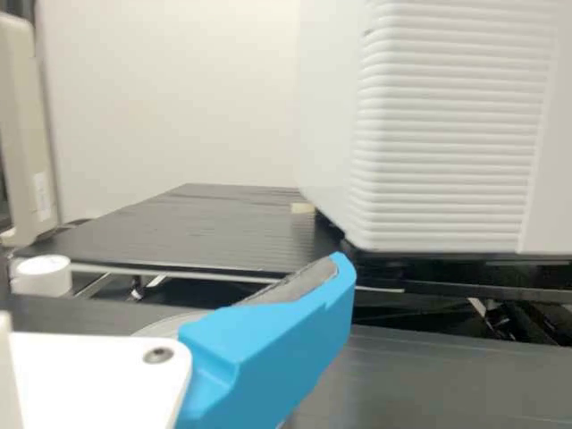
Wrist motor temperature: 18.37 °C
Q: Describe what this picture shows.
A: A blue and white gripper part is seen close up over a dark surface, with a large ribbed white object on a black table and a pale wall behind.
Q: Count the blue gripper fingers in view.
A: There is one blue gripper finger in view.
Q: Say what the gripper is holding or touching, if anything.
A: The gripper doesn't appear to be holding anything.
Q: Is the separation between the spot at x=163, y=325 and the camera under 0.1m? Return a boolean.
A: False
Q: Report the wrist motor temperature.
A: 18.37 °C
